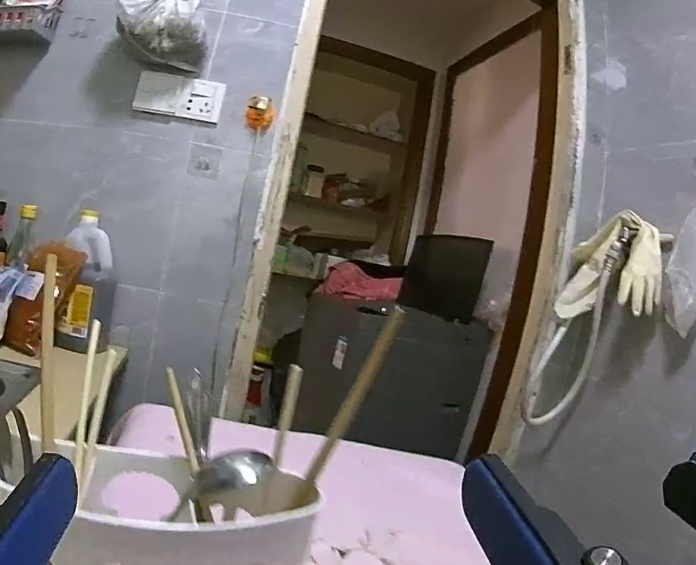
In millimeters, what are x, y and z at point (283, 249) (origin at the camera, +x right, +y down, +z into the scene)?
(-292, -151, 2102)

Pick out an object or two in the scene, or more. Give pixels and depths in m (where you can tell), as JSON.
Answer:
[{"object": "open doorway", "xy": [414, 232]}, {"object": "metal spoon", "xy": [231, 474], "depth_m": 0.212}]

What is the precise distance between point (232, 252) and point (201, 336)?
0.577ft

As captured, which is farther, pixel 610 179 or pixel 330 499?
pixel 610 179

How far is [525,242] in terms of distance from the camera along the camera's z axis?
121.4cm

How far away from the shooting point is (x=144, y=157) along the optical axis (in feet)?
2.637

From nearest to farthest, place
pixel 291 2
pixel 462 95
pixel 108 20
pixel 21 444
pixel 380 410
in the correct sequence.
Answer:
1. pixel 21 444
2. pixel 108 20
3. pixel 291 2
4. pixel 380 410
5. pixel 462 95

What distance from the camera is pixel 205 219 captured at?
85.4cm

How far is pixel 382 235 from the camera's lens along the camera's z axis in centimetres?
234.9

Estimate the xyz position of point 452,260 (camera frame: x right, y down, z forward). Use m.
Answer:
(0.383, -0.082, 1.677)

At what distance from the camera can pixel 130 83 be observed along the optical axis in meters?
0.780

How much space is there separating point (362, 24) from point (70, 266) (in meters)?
2.048

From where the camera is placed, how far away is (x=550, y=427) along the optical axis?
1.116 meters

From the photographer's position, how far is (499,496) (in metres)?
0.094

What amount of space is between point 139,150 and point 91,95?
15.9 centimetres

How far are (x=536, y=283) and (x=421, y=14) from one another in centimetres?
165.5

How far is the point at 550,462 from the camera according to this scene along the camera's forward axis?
1.090 meters

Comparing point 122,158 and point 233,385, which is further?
point 233,385
